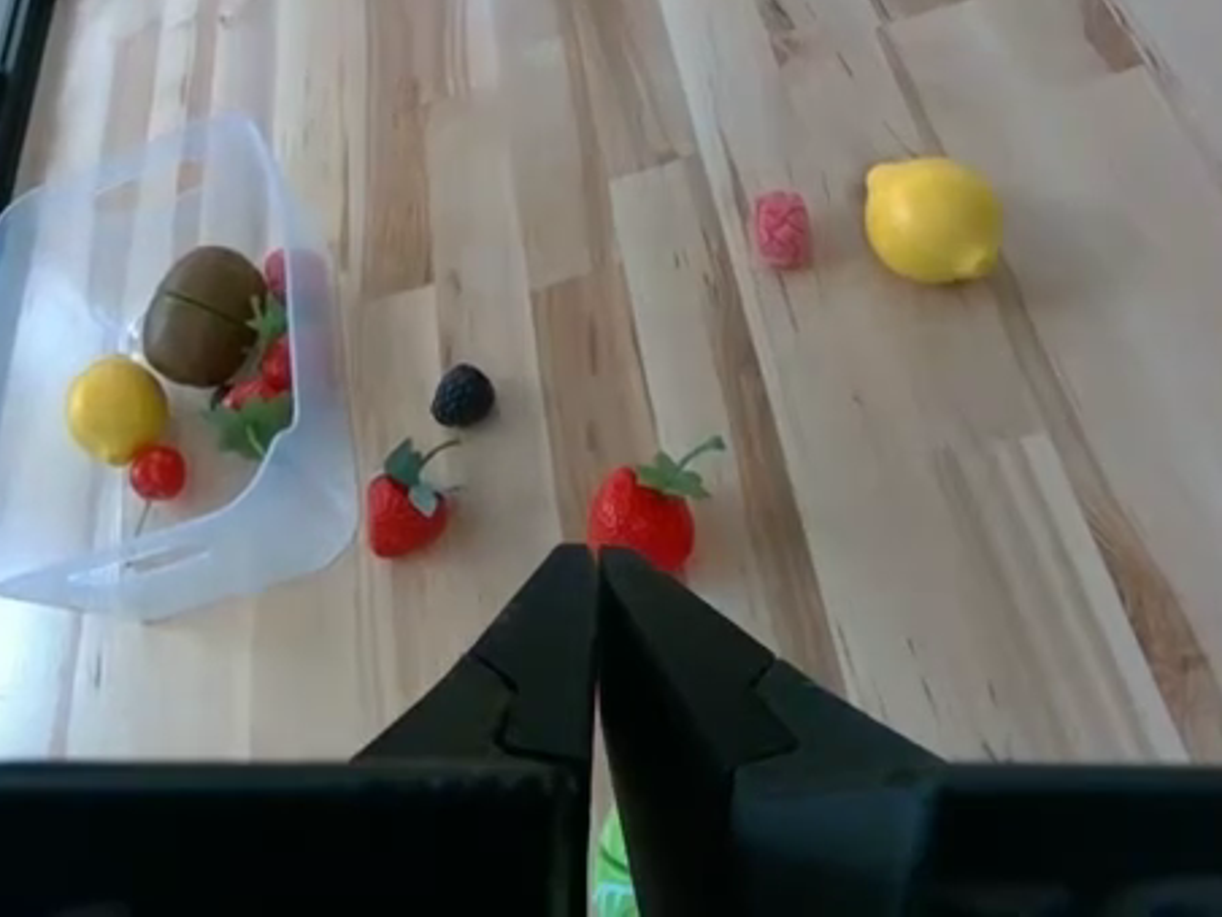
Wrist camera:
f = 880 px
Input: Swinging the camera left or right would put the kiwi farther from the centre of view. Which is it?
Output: right
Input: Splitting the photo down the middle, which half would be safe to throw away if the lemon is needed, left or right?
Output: right
